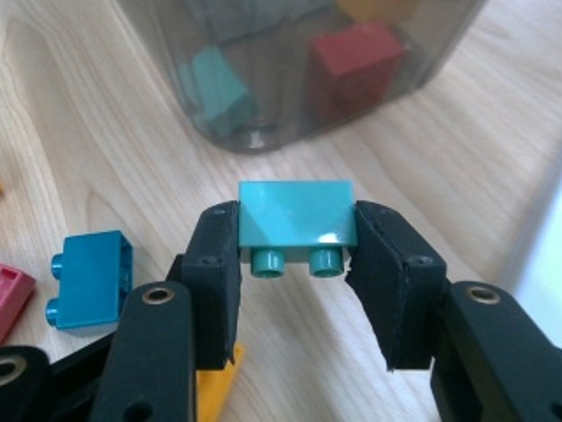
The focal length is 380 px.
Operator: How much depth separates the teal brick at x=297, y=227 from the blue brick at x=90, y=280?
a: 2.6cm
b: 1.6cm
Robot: a
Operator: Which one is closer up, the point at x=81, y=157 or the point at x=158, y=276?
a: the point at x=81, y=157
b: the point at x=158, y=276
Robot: b
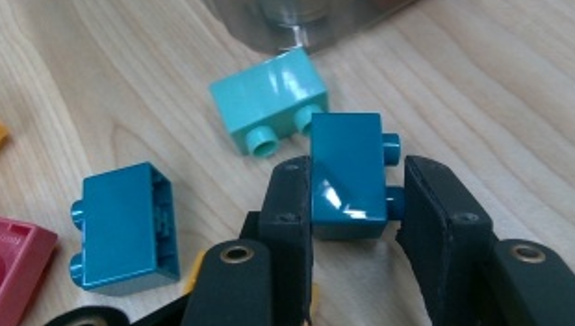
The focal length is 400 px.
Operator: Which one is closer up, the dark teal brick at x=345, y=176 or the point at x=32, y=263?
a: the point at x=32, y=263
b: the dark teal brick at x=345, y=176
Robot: b
